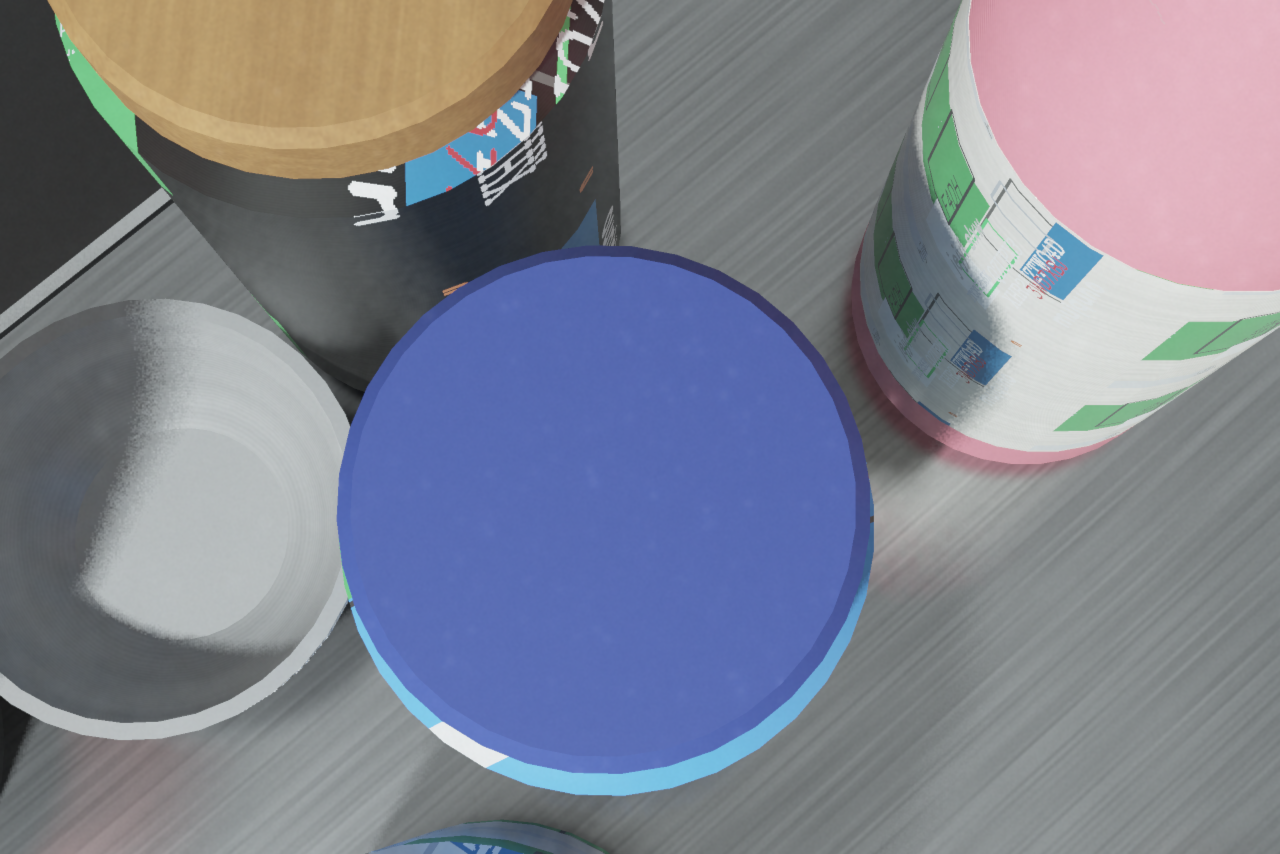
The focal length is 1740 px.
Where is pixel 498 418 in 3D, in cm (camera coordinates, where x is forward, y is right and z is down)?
(21.1, -1.7, -0.1)

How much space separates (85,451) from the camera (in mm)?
346

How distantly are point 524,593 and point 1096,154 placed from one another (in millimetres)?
84

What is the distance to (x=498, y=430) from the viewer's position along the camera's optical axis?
211 millimetres

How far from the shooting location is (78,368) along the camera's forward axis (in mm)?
337

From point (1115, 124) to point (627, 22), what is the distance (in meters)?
0.188

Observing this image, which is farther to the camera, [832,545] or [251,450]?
[251,450]

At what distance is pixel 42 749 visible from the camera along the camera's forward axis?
0.342m

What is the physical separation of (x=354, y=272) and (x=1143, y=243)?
11.1 centimetres

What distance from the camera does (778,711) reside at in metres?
0.222

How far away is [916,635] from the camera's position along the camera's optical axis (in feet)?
1.134

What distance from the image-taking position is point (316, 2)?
0.702ft

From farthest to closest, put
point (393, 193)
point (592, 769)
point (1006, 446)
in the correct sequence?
point (1006, 446) > point (393, 193) > point (592, 769)

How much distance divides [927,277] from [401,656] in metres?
0.121

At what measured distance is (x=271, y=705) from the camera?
0.343 metres

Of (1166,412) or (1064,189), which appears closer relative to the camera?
(1064,189)

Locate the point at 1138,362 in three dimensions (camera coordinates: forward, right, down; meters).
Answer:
(0.262, 0.075, -0.010)

